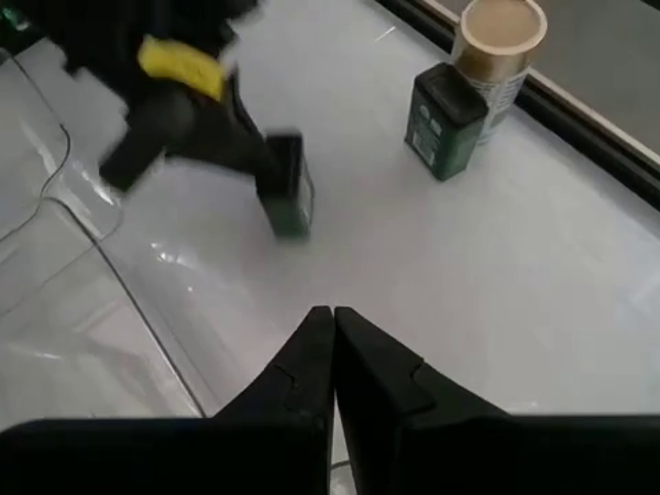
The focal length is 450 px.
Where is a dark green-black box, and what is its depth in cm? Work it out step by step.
Pixel: (448, 107)
Opposite edges: (414, 83), (470, 151)
Span in pixels = sqrt((470 - 414)^2 + (151 - 83)^2) = 88 px
Real span: about 7.0 cm
Depth = focal length * real span / span in pixels = 450 * 7.0 / 88 = 35.8 cm
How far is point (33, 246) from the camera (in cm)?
43.1
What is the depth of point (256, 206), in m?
0.414
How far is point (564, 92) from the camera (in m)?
0.398
